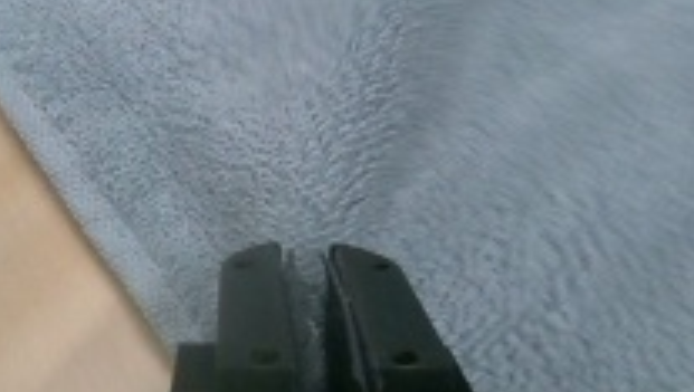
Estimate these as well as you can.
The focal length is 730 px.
Prompt: How far away from the viewer does the spot at pixel 615,249 sit?
Response: 130mm

Prompt: Along the viewing direction, how far away is the spot at pixel 25,21?
Response: 134mm

Prompt: need distance the spot at pixel 51,31 to the spot at pixel 571,353
Response: 106mm

Prompt: distance the spot at pixel 5,5 and the spot at pixel 179,263
Response: 71mm

Prompt: Quick one: depth of the spot at pixel 51,31?
Response: 134mm

Prompt: The spot at pixel 5,5 vs the spot at pixel 179,263, which is nearer the lens?
Response: The spot at pixel 179,263

